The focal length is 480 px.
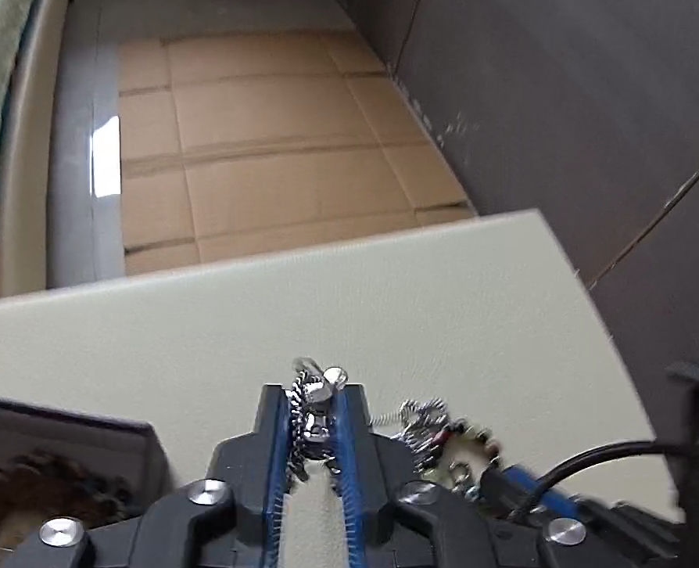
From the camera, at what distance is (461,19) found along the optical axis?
0.85m

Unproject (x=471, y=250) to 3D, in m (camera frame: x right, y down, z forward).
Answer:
(0.082, -0.022, 0.314)

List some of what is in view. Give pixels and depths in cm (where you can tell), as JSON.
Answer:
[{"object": "white table", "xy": [149, 357], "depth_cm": 23.1}, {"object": "silver chain necklace", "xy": [315, 424]}, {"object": "open dark jewelry box", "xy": [24, 483], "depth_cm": 15.9}]

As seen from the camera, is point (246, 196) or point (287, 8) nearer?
point (246, 196)

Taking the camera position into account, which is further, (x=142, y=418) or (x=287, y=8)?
(x=287, y=8)

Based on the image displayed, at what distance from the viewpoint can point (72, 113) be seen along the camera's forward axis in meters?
0.87

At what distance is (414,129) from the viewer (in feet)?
3.44

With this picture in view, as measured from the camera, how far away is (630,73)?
0.54 metres

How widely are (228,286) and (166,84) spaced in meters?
0.91

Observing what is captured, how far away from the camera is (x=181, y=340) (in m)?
0.24

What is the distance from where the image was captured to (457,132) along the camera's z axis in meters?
0.96

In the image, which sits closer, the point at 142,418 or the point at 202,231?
the point at 142,418

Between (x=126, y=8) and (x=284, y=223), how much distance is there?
2.986 feet

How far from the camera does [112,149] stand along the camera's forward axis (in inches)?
33.24

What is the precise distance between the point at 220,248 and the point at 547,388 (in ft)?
2.05

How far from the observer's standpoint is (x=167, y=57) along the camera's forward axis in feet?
3.37

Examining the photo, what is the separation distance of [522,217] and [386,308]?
0.14m

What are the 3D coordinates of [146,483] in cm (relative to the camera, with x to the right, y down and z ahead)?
(-7.5, 7.6, 15.9)
